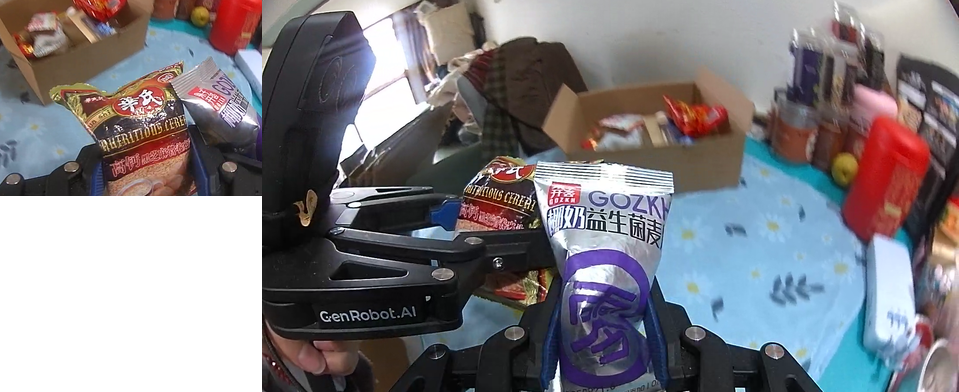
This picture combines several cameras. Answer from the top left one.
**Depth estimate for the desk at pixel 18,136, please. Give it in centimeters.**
22.6

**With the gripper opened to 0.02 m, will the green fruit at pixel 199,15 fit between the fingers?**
No

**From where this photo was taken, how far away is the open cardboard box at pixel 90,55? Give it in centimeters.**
28.7

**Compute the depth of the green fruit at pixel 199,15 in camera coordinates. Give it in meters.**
0.499

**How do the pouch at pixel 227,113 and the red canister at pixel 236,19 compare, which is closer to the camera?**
pouch

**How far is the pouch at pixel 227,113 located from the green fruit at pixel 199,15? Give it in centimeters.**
44.9

